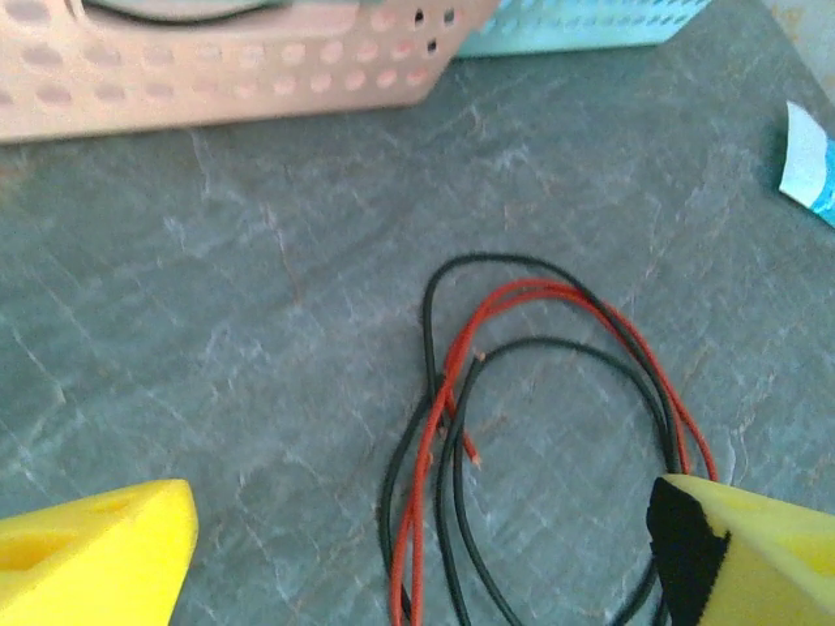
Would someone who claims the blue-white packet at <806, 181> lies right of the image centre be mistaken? No
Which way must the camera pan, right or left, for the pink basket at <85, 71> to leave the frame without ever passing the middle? Right
